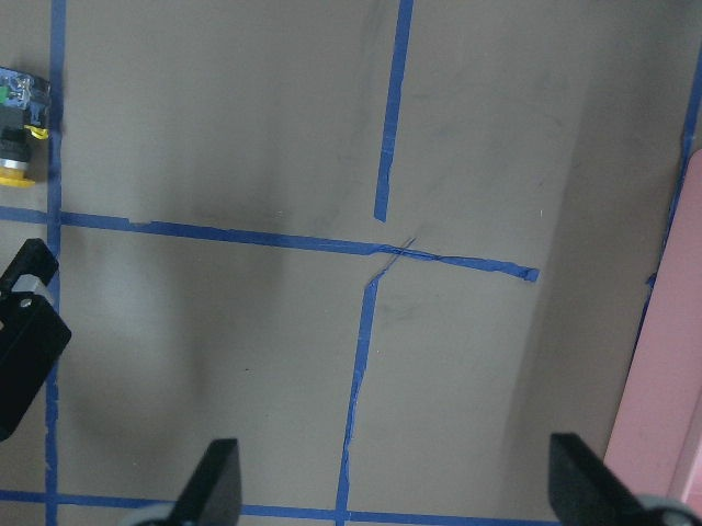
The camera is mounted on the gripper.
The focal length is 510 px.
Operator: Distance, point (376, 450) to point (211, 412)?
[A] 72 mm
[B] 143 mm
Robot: B
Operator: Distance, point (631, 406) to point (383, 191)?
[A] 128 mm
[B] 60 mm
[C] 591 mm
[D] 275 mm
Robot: D
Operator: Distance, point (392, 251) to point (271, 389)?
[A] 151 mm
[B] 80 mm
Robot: A
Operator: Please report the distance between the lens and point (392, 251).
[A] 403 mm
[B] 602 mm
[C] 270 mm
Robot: A
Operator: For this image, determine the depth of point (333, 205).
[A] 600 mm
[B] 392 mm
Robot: B
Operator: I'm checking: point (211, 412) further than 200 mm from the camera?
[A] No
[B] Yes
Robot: B
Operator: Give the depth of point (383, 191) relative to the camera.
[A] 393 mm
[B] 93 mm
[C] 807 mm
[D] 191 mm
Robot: A
